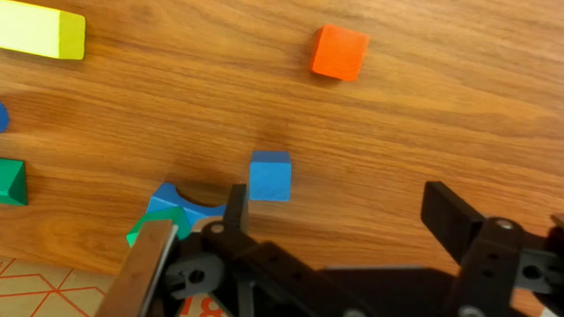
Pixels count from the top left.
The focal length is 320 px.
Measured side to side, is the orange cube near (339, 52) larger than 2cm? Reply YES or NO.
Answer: YES
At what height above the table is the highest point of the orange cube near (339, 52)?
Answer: about 3.2cm
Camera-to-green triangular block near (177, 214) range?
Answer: about 22.9cm
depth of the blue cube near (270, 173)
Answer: about 21.0cm
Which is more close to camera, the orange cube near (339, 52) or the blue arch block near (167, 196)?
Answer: the orange cube
